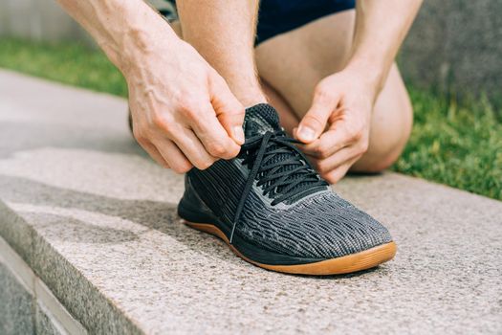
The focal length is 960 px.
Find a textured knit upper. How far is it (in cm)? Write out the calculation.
Location: (290, 217)
Edges: (192, 169), (368, 248)
Size in pixels = sqrt((368 - 192)**2 + (248 - 169)**2) = 193 px
Real size ~ 21.6 cm
Depth = focal length * real size / size in pixels = 960 * 21.6 / 193 = 107.4 cm
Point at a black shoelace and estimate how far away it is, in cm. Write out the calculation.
Location: (275, 169)
Edges: (229, 241), (298, 142)
Size in pixels = sqrt((298 - 229)**2 + (241 - 142)**2) = 121 px
Real size ~ 14.0 cm
Depth = focal length * real size / size in pixels = 960 * 14.0 / 121 = 111.1 cm
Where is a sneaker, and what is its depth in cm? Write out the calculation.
Location: (281, 207)
Edges: (193, 168), (381, 262)
Size in pixels = sqrt((381 - 193)**2 + (262 - 168)**2) = 210 px
Real size ~ 23.9 cm
Depth = focal length * real size / size in pixels = 960 * 23.9 / 210 = 109.3 cm
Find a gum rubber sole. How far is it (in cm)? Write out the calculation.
Location: (318, 266)
Edges: (185, 222), (391, 258)
Size in pixels = sqrt((391 - 185)**2 + (258 - 222)**2) = 209 px
Real size ~ 22.5 cm
Depth = focal length * real size / size in pixels = 960 * 22.5 / 209 = 103.3 cm
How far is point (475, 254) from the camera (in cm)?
112.6
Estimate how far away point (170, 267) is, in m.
1.06
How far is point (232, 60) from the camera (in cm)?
113.3
